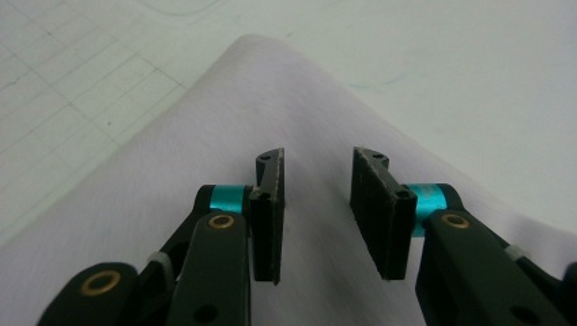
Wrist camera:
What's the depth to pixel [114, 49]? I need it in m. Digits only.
0.184
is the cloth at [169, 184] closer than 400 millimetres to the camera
Yes
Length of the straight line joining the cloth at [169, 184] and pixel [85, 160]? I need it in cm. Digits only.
4.7
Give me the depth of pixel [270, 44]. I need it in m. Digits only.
0.186
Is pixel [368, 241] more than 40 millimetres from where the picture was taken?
Yes
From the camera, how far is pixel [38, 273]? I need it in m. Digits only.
0.128
